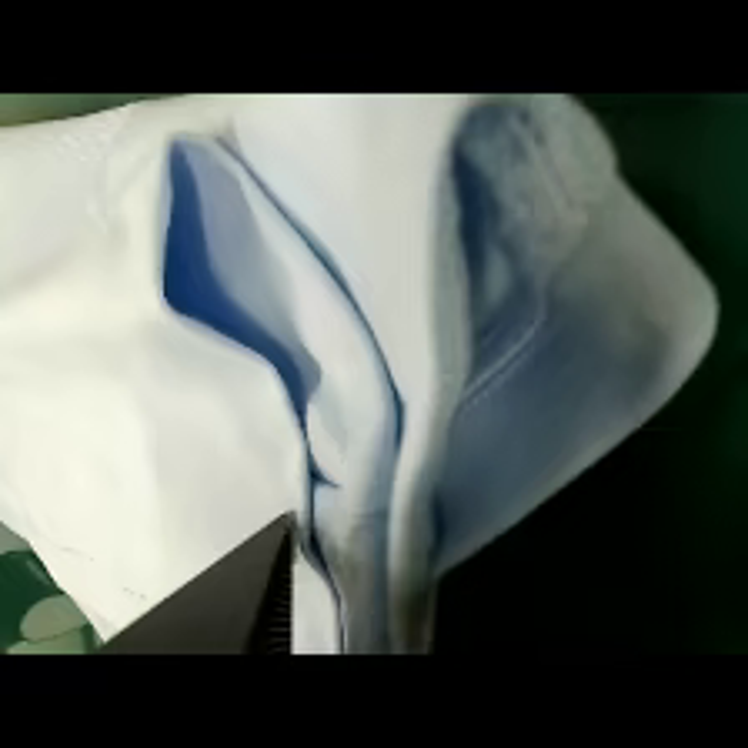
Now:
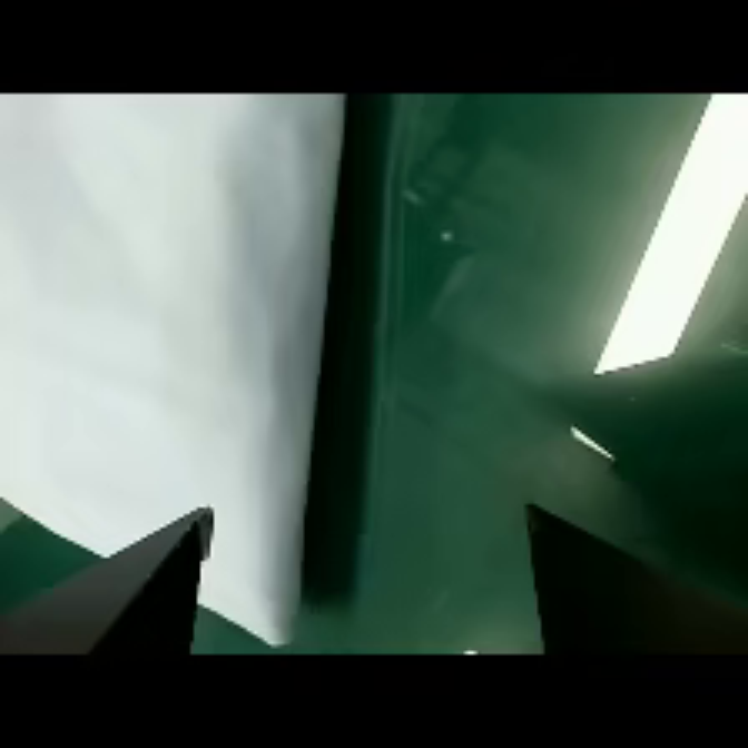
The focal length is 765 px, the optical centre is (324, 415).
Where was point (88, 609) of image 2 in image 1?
on the gripper
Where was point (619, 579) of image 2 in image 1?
on the gripper
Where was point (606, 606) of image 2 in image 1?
on the gripper
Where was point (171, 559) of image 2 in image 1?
on the gripper
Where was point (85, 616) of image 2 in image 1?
on the gripper
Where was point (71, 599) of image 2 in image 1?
on the gripper
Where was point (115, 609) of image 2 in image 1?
on the gripper
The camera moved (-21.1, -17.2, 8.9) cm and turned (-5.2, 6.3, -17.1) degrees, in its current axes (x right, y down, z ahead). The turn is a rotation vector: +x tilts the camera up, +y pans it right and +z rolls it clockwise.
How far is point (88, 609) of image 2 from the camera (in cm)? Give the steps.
Same point in image 1: it moves with the camera, so can't triangulate
Estimated depth ≈ 11.8 cm
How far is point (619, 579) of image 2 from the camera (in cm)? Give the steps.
Same point in image 1: it moves with the camera, so can't triangulate
Estimated depth ≈ 12.5 cm
